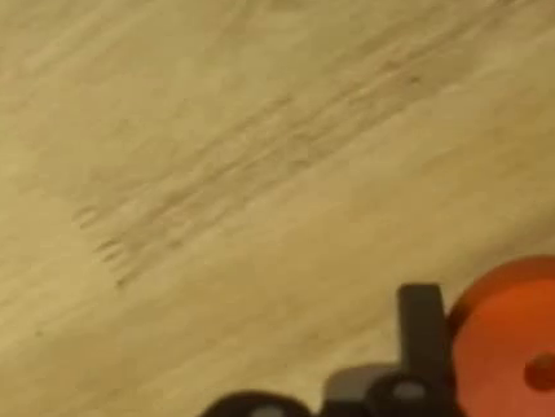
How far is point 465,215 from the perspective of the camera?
0.776ft

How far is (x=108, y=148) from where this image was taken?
0.755ft

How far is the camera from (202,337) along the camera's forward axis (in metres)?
0.245

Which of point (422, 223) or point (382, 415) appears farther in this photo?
point (422, 223)

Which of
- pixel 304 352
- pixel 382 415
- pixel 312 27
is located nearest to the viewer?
pixel 382 415

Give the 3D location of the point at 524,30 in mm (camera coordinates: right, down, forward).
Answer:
(59, -43, 224)

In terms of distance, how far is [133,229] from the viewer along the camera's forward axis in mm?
236

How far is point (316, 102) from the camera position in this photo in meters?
0.228

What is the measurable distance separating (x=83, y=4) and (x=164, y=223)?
0.054 m

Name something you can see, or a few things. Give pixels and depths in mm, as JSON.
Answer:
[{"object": "orange disk", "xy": [553, 387], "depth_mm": 155}]

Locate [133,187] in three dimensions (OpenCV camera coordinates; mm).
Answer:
(-34, -5, 233)

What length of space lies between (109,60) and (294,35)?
43 mm

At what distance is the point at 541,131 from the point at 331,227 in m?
0.057

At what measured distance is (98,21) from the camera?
222 millimetres

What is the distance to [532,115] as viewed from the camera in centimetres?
22.9

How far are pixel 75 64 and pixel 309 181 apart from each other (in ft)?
0.199

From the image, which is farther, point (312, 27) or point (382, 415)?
point (312, 27)

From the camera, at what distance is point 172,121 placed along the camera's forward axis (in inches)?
9.00
